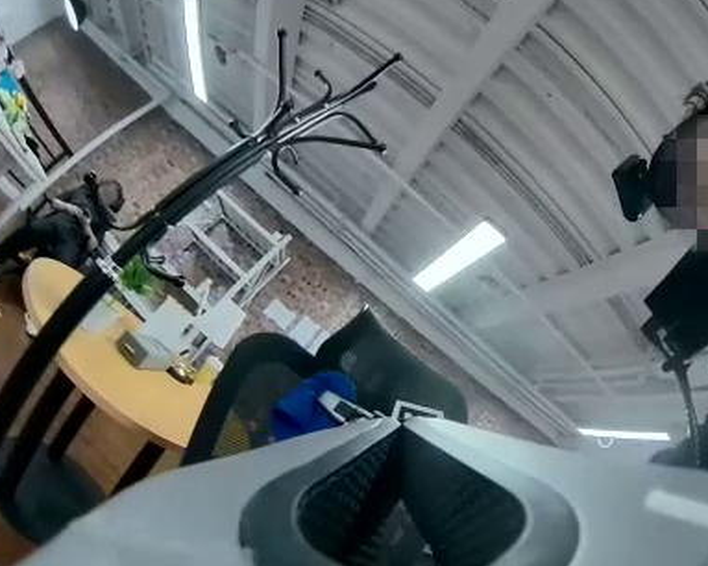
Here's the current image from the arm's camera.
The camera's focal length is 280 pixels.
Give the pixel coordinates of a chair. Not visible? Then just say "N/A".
x=276, y=389
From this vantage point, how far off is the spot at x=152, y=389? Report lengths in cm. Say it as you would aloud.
Seventy-five centimetres
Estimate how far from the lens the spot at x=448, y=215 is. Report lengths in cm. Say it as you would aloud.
Two hundred forty-seven centimetres
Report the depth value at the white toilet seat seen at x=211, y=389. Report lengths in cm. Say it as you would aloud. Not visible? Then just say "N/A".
N/A
